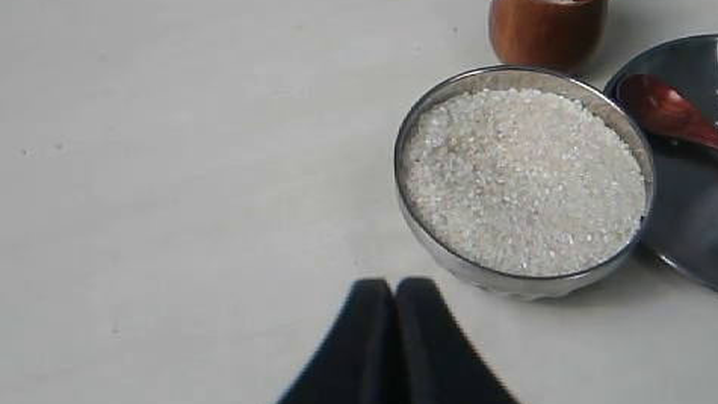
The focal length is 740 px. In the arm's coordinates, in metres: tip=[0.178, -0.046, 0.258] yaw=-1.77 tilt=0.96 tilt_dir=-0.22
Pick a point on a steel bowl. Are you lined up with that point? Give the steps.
Steel bowl: pixel (523, 185)
Where the gripper would land if it went straight down: below the image
Gap right in the image ≈ 0.084 m
Gap up in the image ≈ 0.171 m
Image right, in the arm's axes = (cos(yaw), sin(yaw)) = (cos(-1.77), sin(-1.77)) = (-0.198, -0.980)
Image up, in the arm's axes = (-sin(yaw), cos(yaw)) = (0.980, -0.198)
Move = gap right × image right + gap up × image up = 0.084 × (-0.198, -0.980) + 0.171 × (0.980, -0.198) = (0.151, -0.116) m
Goal = tip + move = (0.178, -0.046) + (0.151, -0.116) = (0.329, -0.162) m
Distance to move = √(0.151² + (-0.116)²) = 0.190 m
Lined up (within 0.02 m)? 0.190 ≥ 0.02, so no
